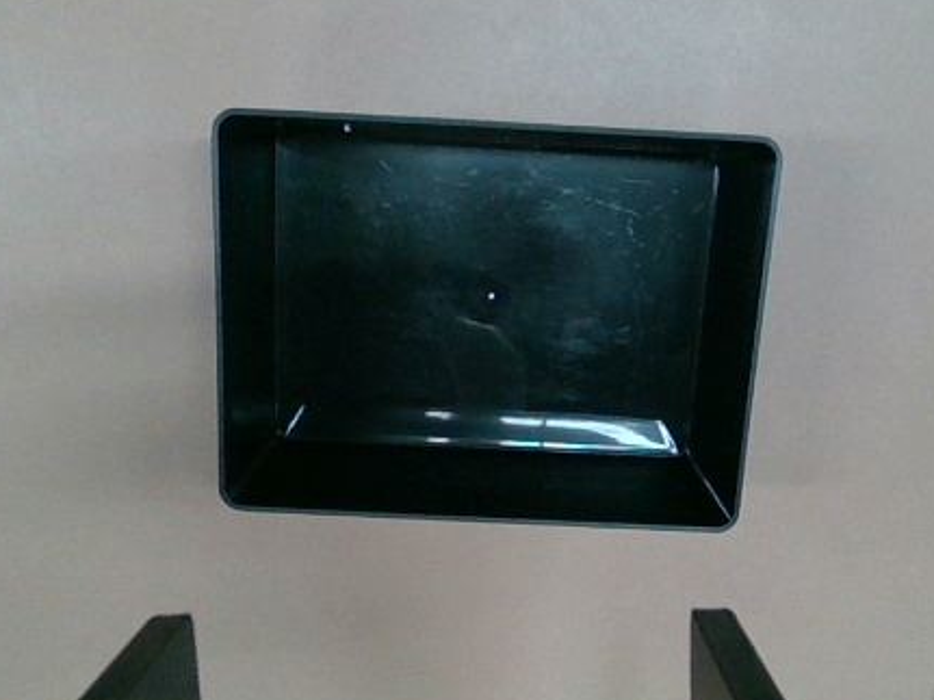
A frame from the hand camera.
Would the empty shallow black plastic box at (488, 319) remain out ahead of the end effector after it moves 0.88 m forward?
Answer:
no
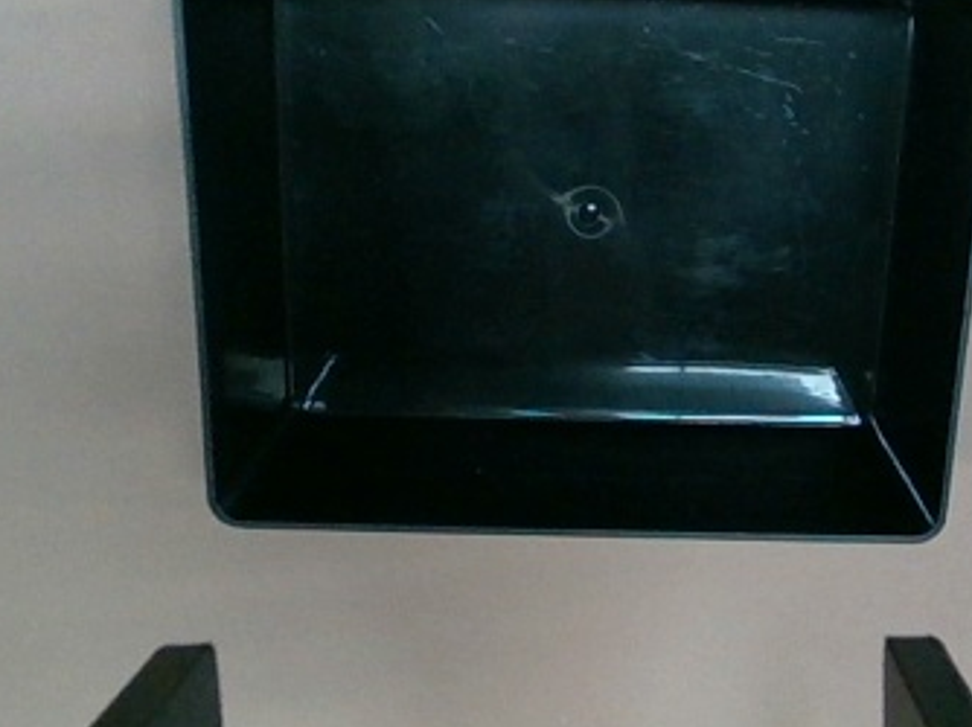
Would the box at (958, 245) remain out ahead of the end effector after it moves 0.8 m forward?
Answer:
no
